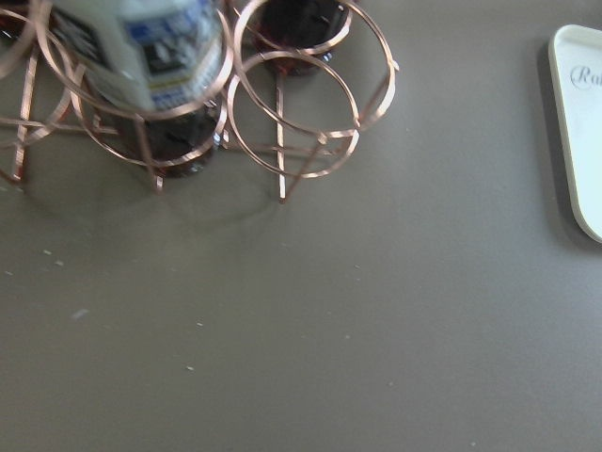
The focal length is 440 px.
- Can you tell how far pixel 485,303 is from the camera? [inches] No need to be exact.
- 13 in.
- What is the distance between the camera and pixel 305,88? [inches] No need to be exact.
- 14 in.
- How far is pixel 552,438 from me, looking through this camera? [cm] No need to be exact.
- 33 cm.
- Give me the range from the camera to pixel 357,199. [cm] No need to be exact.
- 34 cm.
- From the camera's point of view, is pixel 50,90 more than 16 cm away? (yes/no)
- Yes.
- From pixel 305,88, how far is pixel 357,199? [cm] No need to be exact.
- 10 cm.
